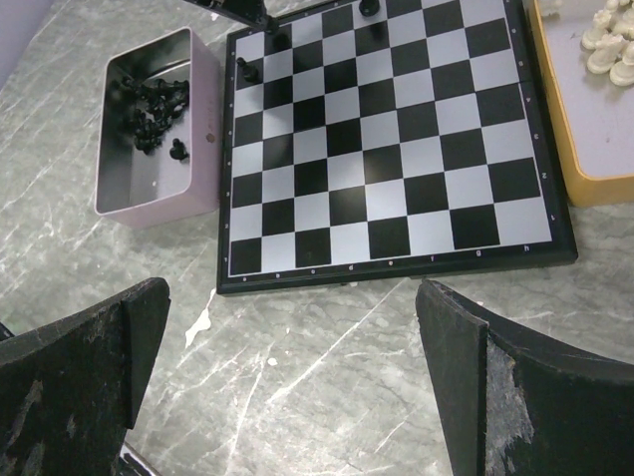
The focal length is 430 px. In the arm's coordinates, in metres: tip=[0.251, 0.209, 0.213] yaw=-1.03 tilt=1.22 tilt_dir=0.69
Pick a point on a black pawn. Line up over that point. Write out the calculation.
Black pawn: pixel (248, 71)
Going straight down, the gripper lands at: (398, 338)
Error right in the image ≈ -0.129 m
Error up in the image ≈ 0.262 m
Image right, in the arm's axes = (cos(yaw), sin(yaw)) = (cos(-1.03), sin(-1.03)) = (0.515, -0.857)
Image up, in the arm's axes = (-sin(yaw), cos(yaw)) = (0.857, 0.515)
Move = error right × image right + error up × image up = -0.129 × (0.515, -0.857) + 0.262 × (0.857, 0.515) = (0.158, 0.245) m
Target = tip + move = (0.251, 0.209) + (0.158, 0.245) = (0.409, 0.454) m
Distance to move = √(0.158² + 0.245²) = 0.292 m
Lined up already (within 0.02 m)? 0.292 ≥ 0.02, so no
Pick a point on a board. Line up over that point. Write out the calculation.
Board: pixel (392, 179)
Going straight down, the gripper lands at: (398, 338)
Error right in the image ≈ 0.006 m
Error up in the image ≈ 0.124 m
Image right, in the arm's axes = (cos(yaw), sin(yaw)) = (cos(-1.03), sin(-1.03)) = (0.515, -0.857)
Image up, in the arm's axes = (-sin(yaw), cos(yaw)) = (0.857, 0.515)
Move = error right × image right + error up × image up = 0.006 × (0.515, -0.857) + 0.124 × (0.857, 0.515) = (0.109, 0.059) m
Target = tip + move = (0.251, 0.209) + (0.109, 0.059) = (0.360, 0.268) m
Distance to move = √(0.109² + 0.059²) = 0.124 m
Lined up already (within 0.02 m)? 0.124 ≥ 0.02, so no
